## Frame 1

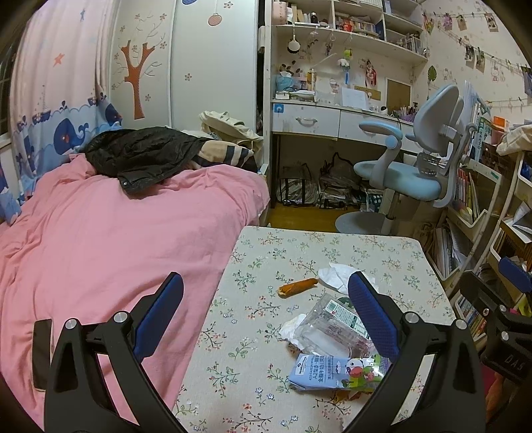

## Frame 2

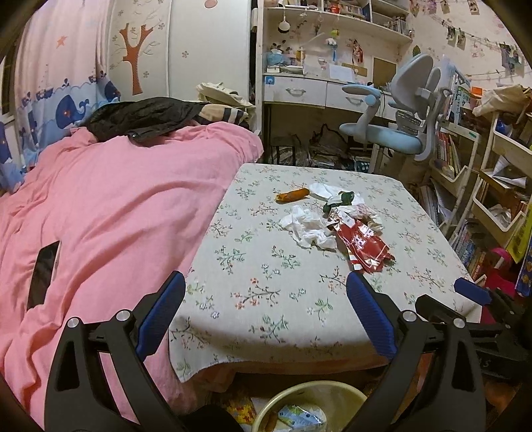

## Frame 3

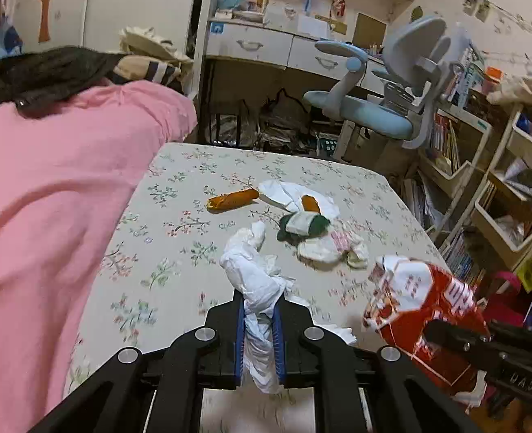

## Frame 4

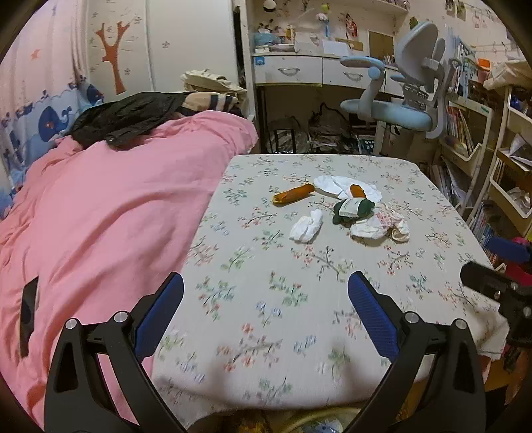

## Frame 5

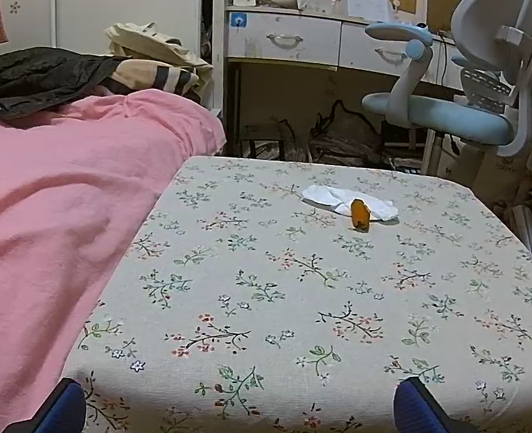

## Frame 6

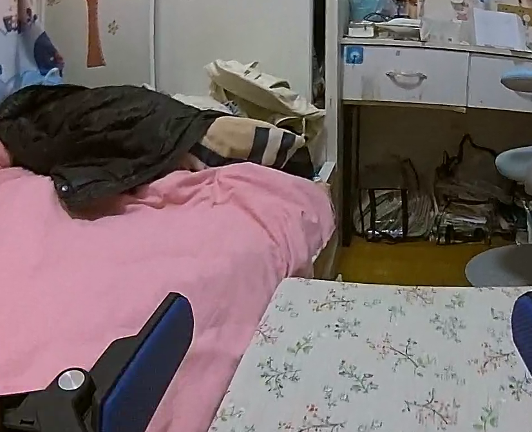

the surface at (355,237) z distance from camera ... 157.3 cm
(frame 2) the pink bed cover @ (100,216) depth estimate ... 24.8 cm
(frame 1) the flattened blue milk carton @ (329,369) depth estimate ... 17.6 cm
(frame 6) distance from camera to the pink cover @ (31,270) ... 44.1 cm
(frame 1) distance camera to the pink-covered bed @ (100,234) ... 35.1 cm
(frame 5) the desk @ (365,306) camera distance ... 31.1 cm
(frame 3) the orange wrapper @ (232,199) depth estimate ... 33.9 cm
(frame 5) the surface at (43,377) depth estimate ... 20.8 cm
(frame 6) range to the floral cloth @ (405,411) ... 32.3 cm
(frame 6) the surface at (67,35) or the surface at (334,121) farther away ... the surface at (67,35)
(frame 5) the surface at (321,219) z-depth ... 46.8 cm
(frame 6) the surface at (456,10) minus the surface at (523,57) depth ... 41.0 cm
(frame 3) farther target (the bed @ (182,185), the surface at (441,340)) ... the bed @ (182,185)
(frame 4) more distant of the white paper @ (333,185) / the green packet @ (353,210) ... the white paper
